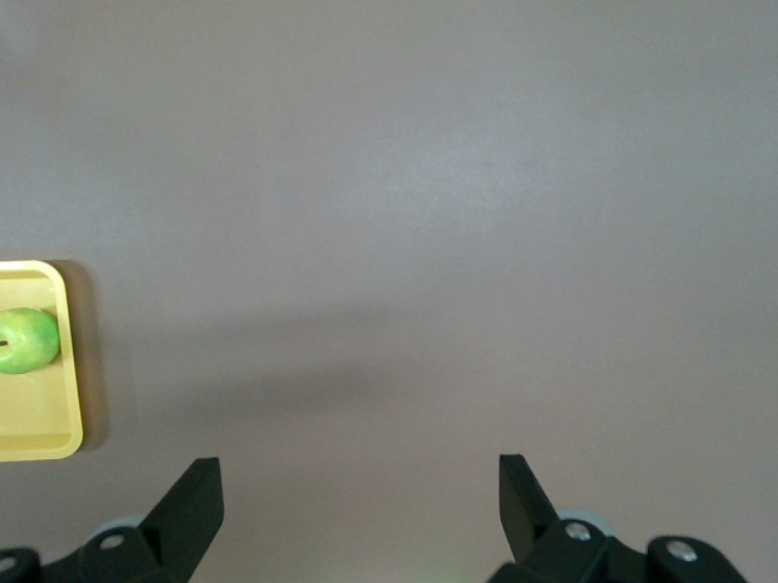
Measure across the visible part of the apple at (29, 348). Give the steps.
Real size: about 7.7 cm
Edge pixels: (29, 309), (29, 371)
Apparent size = 371 - 309 = 62 px
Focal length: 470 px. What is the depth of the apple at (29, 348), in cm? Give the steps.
Distance from the camera = focal length * real size / apparent size = 470 * 7.7 / 62 = 58.4 cm
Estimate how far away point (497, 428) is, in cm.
64.6
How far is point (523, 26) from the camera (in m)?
0.582
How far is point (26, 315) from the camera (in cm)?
57.3
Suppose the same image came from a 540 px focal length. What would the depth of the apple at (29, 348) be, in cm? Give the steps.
Distance from the camera = focal length * real size / apparent size = 540 * 7.7 / 62 = 67.1 cm
